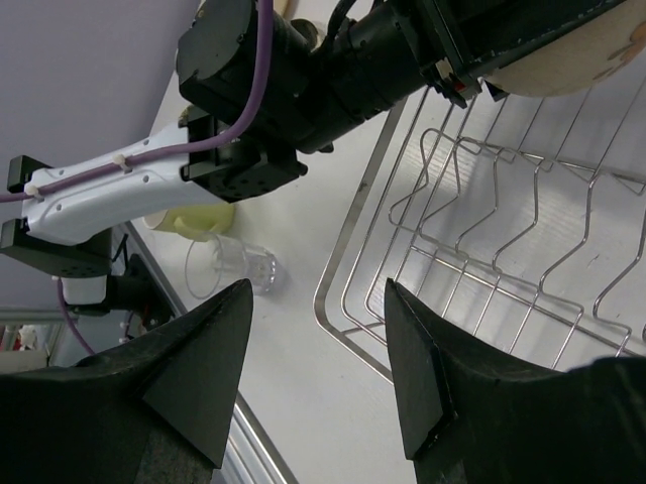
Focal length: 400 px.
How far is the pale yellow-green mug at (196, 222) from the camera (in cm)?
56.5
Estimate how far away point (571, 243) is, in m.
0.307
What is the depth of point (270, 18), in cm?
20.0
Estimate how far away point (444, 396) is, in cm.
6.8
